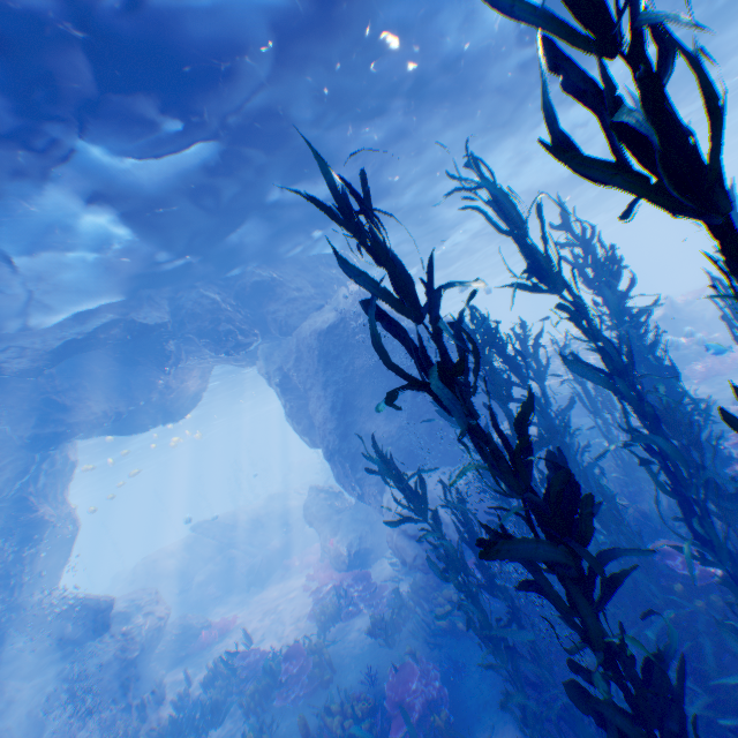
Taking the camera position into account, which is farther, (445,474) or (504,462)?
(445,474)

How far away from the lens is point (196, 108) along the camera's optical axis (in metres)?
7.20

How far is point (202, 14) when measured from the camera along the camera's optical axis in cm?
579

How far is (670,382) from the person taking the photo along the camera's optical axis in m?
7.24

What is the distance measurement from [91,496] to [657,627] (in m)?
81.8

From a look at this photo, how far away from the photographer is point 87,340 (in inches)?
440

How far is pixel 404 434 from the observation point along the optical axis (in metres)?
13.2

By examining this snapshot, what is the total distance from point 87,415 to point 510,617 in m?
14.6

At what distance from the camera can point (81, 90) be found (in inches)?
235

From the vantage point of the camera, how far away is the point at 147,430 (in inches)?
1346

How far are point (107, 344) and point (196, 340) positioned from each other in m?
2.82

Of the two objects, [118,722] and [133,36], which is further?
[118,722]

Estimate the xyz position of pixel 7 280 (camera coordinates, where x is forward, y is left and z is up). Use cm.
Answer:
(900, 882, 215)

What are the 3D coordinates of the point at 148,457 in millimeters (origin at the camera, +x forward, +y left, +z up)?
(52031, 31137, -12439)

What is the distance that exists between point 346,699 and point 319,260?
14408 millimetres

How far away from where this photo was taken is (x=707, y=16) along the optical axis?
514 inches

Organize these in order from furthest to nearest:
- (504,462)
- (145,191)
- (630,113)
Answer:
(145,191)
(504,462)
(630,113)

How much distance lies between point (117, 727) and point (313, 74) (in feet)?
58.5

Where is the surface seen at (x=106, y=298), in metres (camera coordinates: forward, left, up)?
(11.64, 8.28, 2.24)

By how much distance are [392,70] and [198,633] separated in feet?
69.7

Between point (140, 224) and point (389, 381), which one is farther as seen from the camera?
point (389, 381)

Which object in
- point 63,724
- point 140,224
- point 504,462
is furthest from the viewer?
point 63,724

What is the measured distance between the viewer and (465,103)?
36.3 feet
